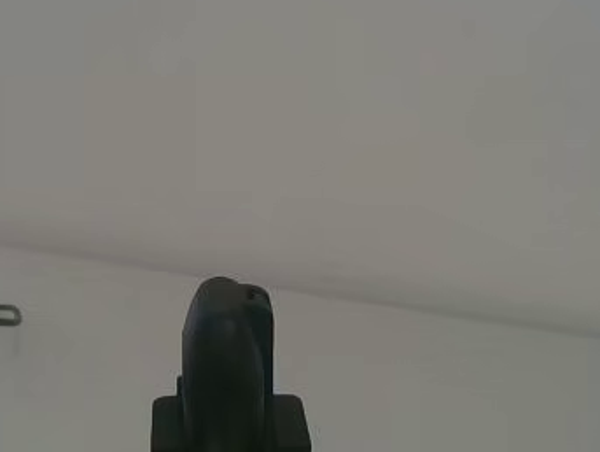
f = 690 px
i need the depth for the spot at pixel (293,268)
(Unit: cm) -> Along the camera's viewing axis, the spot at pixel (293,268) is 60.6cm out.
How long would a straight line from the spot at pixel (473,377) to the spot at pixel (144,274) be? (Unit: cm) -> Measured in 3D, the distance from the spot at pixel (473,377) to the spot at pixel (144,274) is 29.2cm.
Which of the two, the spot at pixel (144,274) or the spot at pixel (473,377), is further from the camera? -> Depth comparison of the spot at pixel (144,274) and the spot at pixel (473,377): the farther is the spot at pixel (144,274).
